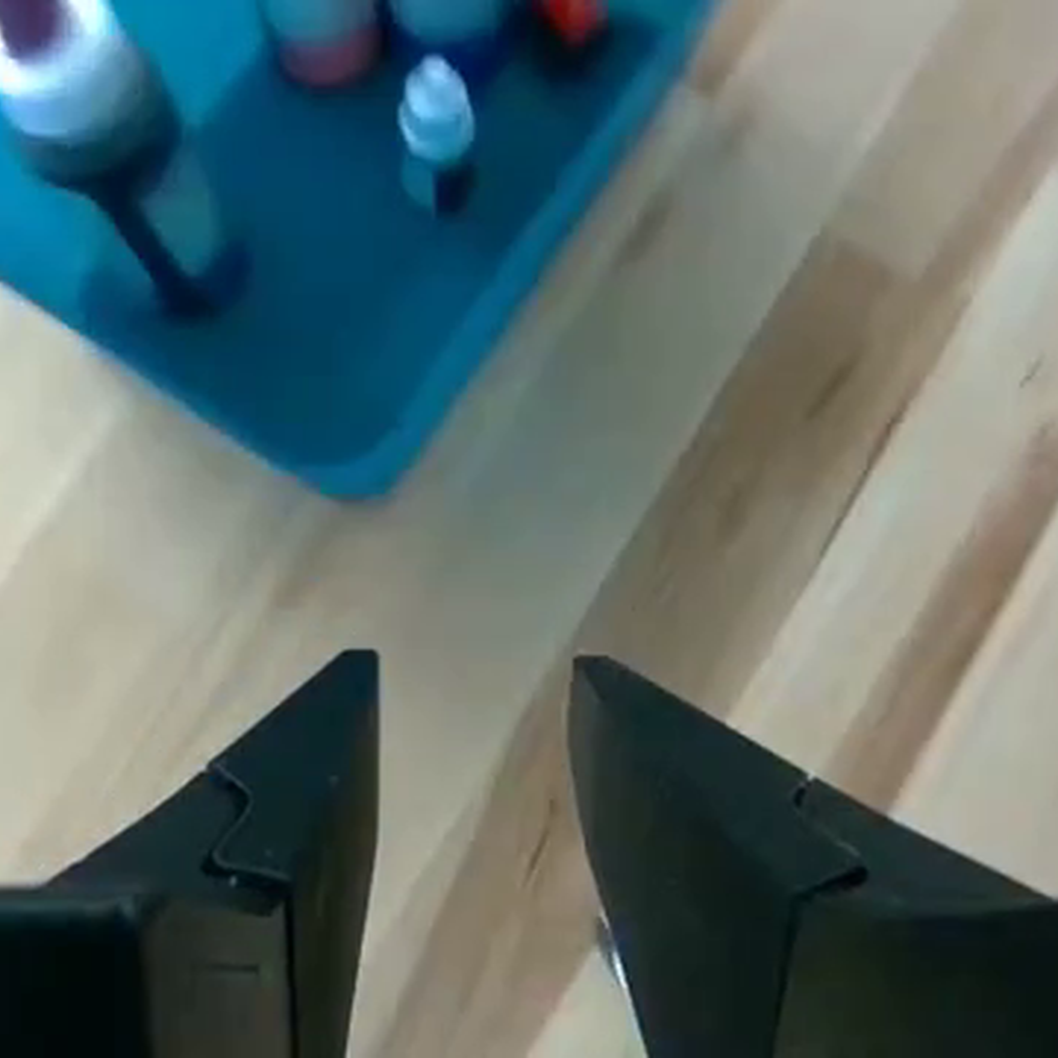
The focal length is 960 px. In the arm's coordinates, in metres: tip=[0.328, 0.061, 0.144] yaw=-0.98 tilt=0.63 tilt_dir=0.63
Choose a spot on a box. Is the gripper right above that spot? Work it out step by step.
Box: at (310, 295)
Spot straight below the gripper: (463, 766)
Error right in the picture ≈ -0.040 m
Error up in the picture ≈ 0.128 m
Picture right, in the arm's axes = (cos(yaw), sin(yaw)) = (cos(-0.98), sin(-0.98)) = (0.557, -0.830)
Picture up, in the arm's axes = (-sin(yaw), cos(yaw)) = (0.830, 0.557)
Move = error right × picture right + error up × picture up = -0.040 × (0.557, -0.830) + 0.128 × (0.830, 0.557) = (0.084, 0.104) m
Goal = tip + move = (0.328, 0.061) + (0.084, 0.104) = (0.412, 0.165) m
Distance to move = √(0.084² + 0.104²) = 0.134 m
Lined up (within 0.02 m)? 0.134 ≥ 0.02, so no
